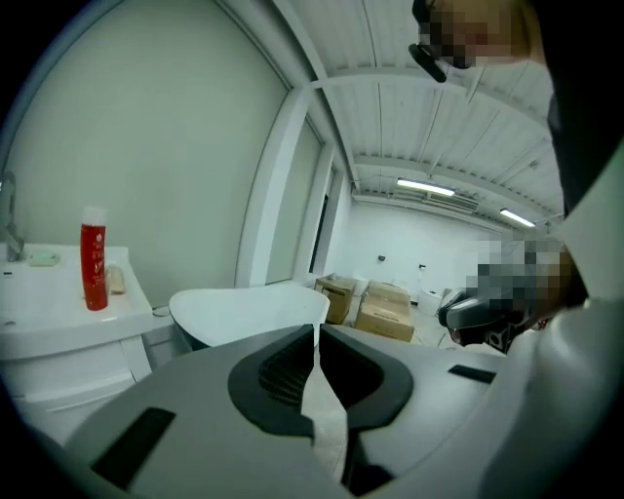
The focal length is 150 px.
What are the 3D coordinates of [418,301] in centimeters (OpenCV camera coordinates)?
(270.2, 127.7, 320.6)

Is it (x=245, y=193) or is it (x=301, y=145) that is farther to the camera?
(x=301, y=145)

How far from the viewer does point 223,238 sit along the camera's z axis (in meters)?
1.017

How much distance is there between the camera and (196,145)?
2.073 feet

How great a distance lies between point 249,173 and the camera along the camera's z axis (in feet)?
3.552

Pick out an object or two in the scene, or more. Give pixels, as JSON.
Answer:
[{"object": "upright red bottle", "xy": [95, 258]}]

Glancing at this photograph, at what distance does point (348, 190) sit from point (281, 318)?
3205 millimetres

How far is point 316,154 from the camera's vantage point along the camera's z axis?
1980 mm

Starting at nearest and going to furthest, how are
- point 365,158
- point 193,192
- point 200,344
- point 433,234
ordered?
point 200,344 < point 193,192 < point 365,158 < point 433,234

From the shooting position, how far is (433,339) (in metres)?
1.748

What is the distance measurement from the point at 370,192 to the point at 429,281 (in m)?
2.983

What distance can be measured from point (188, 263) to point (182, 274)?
7.9 centimetres

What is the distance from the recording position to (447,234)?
122.89 inches

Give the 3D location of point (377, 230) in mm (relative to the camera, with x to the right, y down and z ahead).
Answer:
(1776, -594, 3846)

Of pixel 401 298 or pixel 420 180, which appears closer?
pixel 401 298

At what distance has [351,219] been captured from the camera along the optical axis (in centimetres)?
410.9

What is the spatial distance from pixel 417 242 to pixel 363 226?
1551mm

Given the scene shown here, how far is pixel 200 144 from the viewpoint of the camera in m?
0.650
